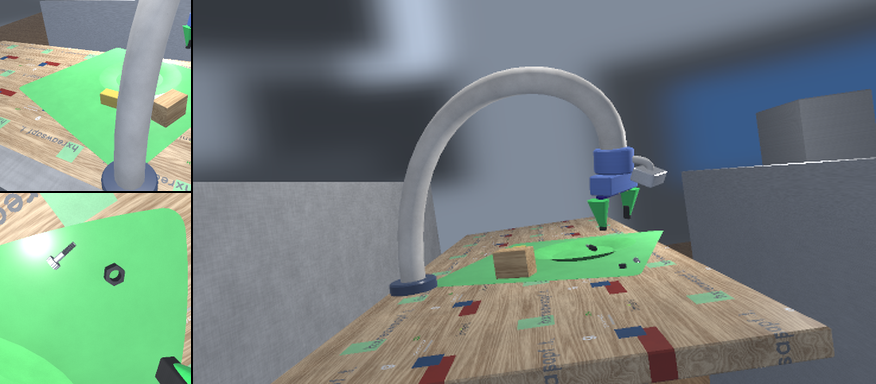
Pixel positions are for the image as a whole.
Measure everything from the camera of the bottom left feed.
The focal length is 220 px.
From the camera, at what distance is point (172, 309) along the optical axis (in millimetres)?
177

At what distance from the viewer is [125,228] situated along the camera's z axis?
0.474ft

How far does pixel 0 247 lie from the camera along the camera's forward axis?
0.134m

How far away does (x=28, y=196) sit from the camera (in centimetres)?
12.5

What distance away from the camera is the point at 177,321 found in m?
0.182

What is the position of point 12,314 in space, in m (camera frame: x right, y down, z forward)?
(-0.061, 0.019, 0.154)

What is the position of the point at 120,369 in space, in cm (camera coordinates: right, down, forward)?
(2.5, 7.3, 19.4)

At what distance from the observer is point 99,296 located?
160 millimetres

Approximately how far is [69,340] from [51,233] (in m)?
0.084

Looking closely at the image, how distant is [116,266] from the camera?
0.146 m

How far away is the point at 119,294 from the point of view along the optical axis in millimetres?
163

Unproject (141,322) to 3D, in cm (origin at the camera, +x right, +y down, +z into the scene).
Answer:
(3.8, 2.7, 17.6)

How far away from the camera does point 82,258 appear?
0.483ft
